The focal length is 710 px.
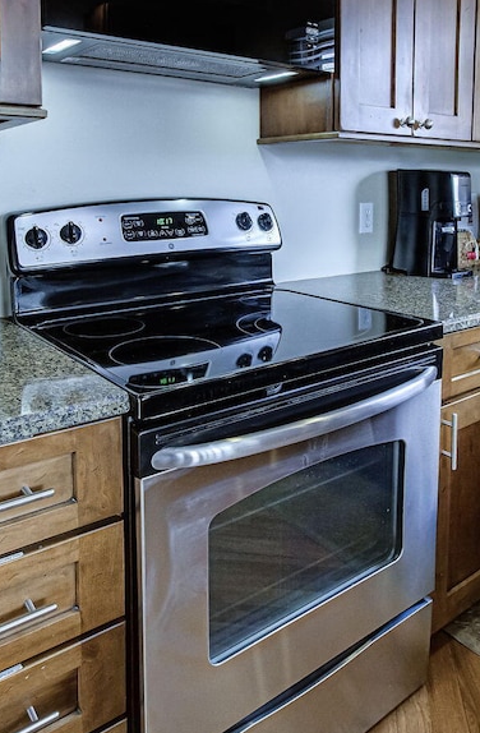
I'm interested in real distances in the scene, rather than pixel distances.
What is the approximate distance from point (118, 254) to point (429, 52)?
1.09 metres

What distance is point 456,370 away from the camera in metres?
1.80

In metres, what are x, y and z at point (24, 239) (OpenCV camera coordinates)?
(-0.49, -0.29, 1.59)

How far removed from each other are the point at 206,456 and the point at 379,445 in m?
0.55

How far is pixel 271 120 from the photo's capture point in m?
2.02

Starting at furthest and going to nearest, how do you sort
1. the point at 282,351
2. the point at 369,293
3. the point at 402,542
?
the point at 369,293, the point at 402,542, the point at 282,351

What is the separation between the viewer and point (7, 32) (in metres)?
1.24

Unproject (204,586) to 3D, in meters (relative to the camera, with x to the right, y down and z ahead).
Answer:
(-0.06, 0.38, 1.25)

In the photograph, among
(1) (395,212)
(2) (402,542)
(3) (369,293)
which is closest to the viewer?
(2) (402,542)

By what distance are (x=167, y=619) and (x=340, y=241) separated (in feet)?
4.87

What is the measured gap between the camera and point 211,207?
6.29ft

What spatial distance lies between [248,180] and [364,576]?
115 cm

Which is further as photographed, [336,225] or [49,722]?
[336,225]

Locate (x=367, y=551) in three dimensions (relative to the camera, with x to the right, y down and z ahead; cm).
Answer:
(28, 41, 161)

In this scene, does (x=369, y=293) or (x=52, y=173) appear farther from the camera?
(x=369, y=293)

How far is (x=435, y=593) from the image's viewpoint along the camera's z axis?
6.19ft

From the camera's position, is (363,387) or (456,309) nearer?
(363,387)

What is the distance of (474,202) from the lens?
2.70 meters

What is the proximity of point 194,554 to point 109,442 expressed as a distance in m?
0.25

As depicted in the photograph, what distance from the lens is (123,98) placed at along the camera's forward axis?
177cm

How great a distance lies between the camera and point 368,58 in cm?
185

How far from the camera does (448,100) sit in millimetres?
2108

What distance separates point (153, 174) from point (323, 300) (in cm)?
56
